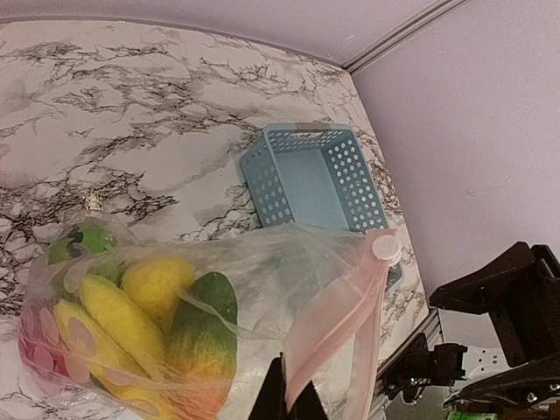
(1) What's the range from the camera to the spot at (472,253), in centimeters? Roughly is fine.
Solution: 62 cm.
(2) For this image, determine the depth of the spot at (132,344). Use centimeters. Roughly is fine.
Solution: 20 cm.
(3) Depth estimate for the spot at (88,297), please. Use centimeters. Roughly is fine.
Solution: 20 cm.
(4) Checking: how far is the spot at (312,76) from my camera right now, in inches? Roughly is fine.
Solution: 25 in.
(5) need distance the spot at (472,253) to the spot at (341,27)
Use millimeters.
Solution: 631 mm.
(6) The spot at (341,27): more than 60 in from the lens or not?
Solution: No.
